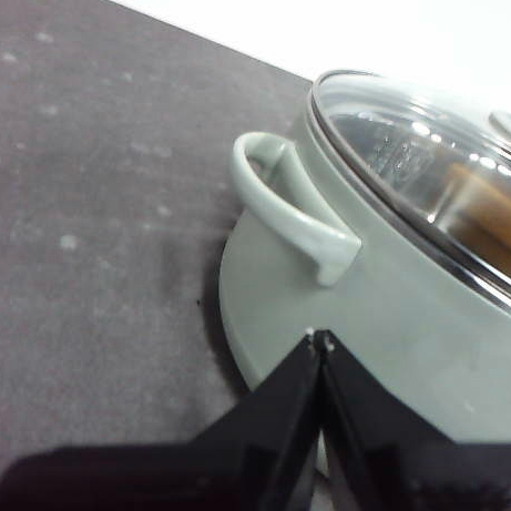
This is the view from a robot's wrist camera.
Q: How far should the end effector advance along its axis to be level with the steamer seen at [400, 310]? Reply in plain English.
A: For the fingertips to be even with the steamer seen at [400, 310], the arm must advance 49 millimetres.
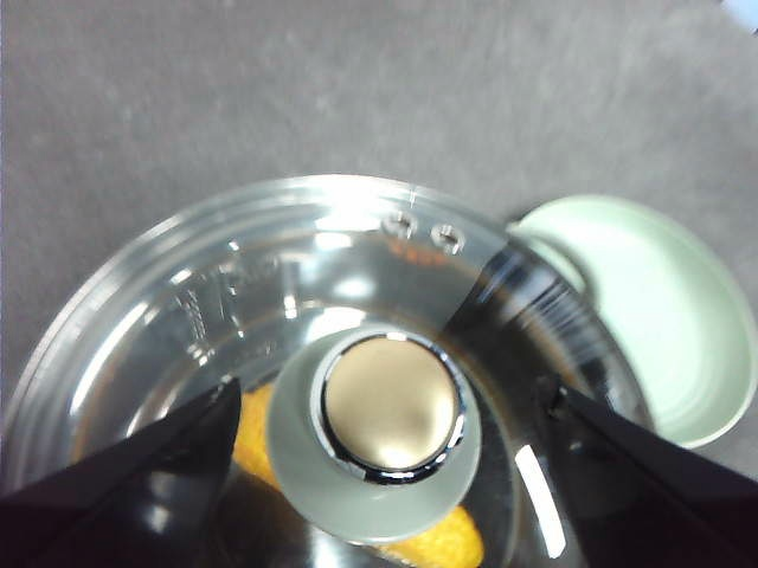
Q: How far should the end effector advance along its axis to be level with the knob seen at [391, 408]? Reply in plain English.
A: For the fingertips to be even with the knob seen at [391, 408], the arm must advance 19 millimetres.
